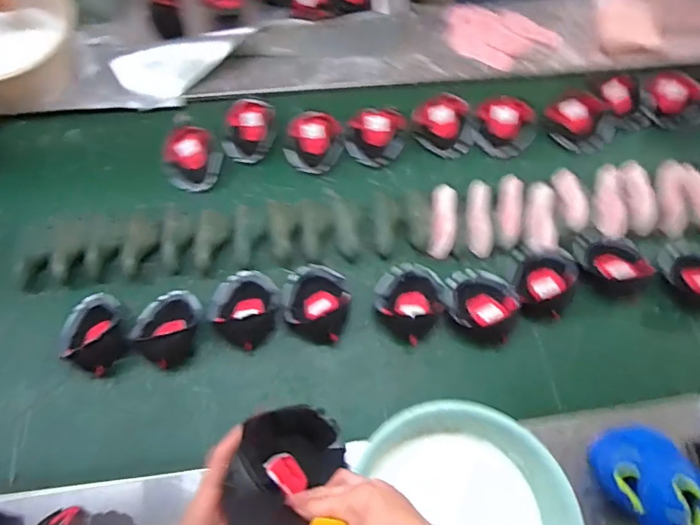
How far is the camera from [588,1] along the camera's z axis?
1.312 meters

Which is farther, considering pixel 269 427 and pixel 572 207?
pixel 572 207

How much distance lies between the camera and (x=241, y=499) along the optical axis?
35.1 cm

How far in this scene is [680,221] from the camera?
3.295ft

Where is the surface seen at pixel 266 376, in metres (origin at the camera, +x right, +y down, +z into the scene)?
(-0.146, 0.200, 0.806)

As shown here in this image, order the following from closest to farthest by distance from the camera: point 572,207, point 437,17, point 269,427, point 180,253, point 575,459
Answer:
point 269,427 → point 575,459 → point 180,253 → point 572,207 → point 437,17

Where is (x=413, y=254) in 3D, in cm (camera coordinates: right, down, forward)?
(12.2, -1.2, 94.1)

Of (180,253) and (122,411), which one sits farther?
(180,253)

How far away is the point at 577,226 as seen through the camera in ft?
3.198

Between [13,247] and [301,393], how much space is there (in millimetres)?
595

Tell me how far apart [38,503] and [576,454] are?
0.839 meters

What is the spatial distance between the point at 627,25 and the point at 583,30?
9.2cm

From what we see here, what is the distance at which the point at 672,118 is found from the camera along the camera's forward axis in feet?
3.869

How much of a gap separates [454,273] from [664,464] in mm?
434

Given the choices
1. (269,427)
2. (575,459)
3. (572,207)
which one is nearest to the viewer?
(269,427)

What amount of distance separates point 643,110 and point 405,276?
2.316 feet

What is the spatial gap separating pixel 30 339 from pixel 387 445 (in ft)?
2.094

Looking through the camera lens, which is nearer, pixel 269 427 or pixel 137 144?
pixel 269 427

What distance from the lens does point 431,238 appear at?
938 mm

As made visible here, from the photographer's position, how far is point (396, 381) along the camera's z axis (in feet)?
2.803

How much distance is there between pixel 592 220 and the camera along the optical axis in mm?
1023

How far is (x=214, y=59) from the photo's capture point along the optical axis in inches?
39.84

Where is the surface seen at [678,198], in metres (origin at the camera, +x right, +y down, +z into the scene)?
(0.650, -0.121, 1.005)
